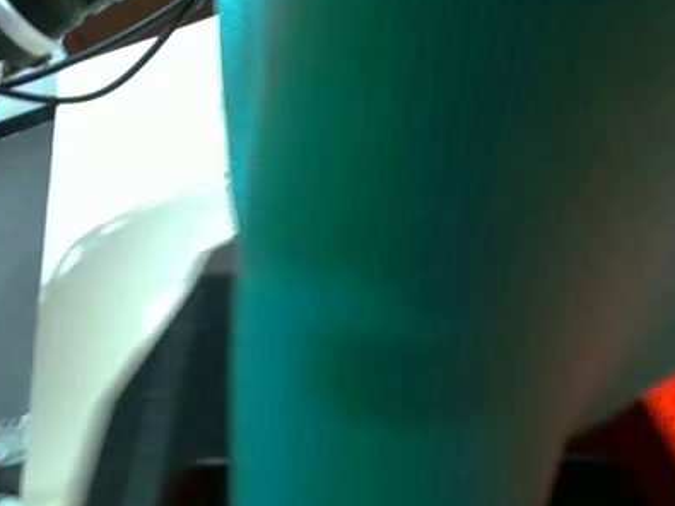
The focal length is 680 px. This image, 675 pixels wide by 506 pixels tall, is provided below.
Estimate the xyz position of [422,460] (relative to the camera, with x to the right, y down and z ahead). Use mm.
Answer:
(8, 18, 62)

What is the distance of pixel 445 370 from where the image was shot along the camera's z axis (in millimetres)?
61

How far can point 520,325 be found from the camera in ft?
0.206

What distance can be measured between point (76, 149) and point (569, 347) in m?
0.508

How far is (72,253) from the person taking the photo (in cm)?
42.4

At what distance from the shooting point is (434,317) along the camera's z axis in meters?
0.059

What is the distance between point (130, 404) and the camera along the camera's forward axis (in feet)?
0.212

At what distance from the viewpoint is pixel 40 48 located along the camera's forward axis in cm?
30.5

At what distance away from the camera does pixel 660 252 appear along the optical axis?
71mm

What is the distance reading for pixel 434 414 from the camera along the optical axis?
0.061 m

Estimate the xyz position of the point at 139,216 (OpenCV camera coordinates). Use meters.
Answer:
(-0.130, -0.024, 0.434)

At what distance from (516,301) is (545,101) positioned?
1.8cm

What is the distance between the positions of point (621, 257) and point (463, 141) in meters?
0.023

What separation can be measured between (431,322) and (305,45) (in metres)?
0.026

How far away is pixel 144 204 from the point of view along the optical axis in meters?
0.442

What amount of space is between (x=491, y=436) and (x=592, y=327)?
0.015 metres

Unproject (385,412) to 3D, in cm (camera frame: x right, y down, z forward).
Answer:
(0.4, 1.4, 6.0)

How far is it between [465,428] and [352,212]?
0.074 ft
